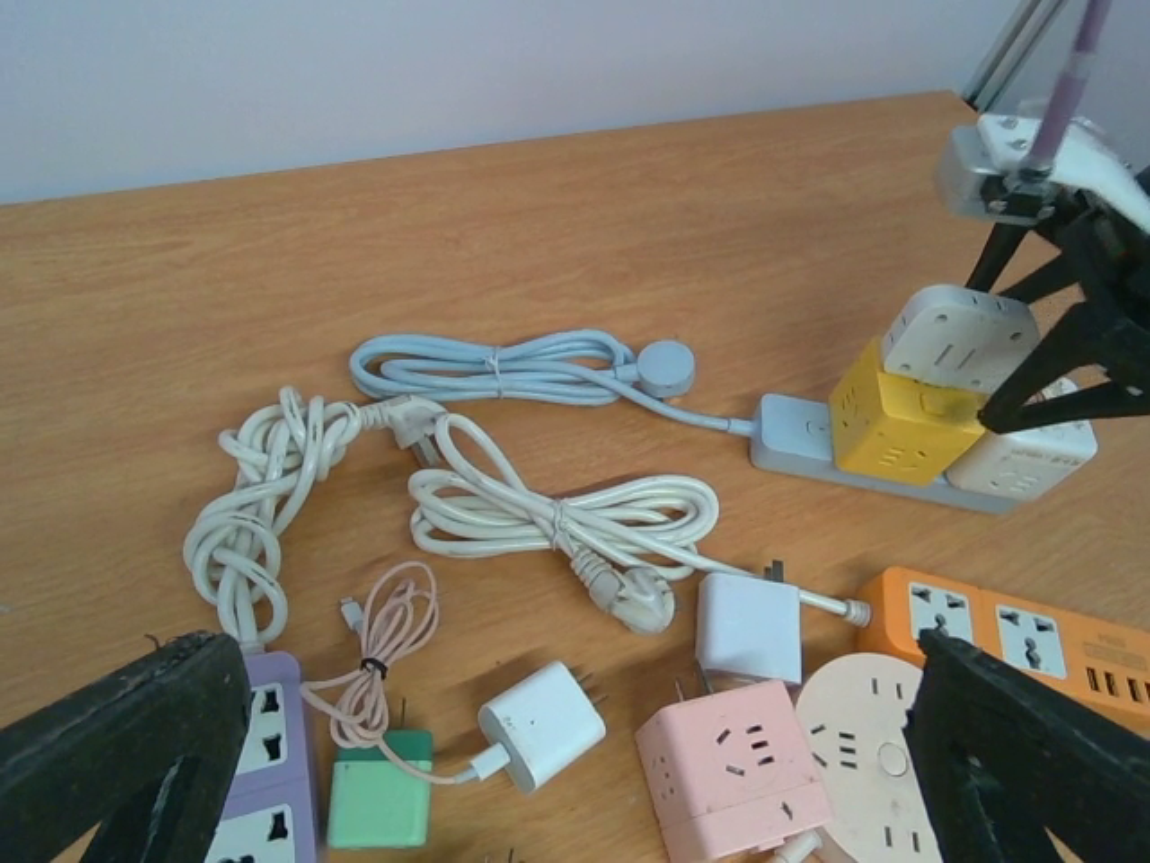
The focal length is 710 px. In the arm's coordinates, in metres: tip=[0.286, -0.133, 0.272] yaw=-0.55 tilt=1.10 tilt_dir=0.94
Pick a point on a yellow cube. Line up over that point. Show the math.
Yellow cube: pixel (901, 430)
Going straight down, the gripper lands at: (481, 859)
Offset right in the image ≈ 0.205 m
Offset up in the image ≈ 0.199 m
Image right, in the arm's axes = (cos(yaw), sin(yaw)) = (cos(-0.55), sin(-0.55)) = (0.853, -0.523)
Image up, in the arm's axes = (-sin(yaw), cos(yaw)) = (0.523, 0.853)
Move = offset right × image right + offset up × image up = 0.205 × (0.853, -0.523) + 0.199 × (0.523, 0.853) = (0.279, 0.063) m
Goal = tip + move = (0.286, -0.133) + (0.279, 0.063) = (0.565, -0.070) m
Length of the move = √(0.279² + 0.063²) = 0.286 m
Lined up before the move (within 0.02 m)? 0.286 ≥ 0.02, so no
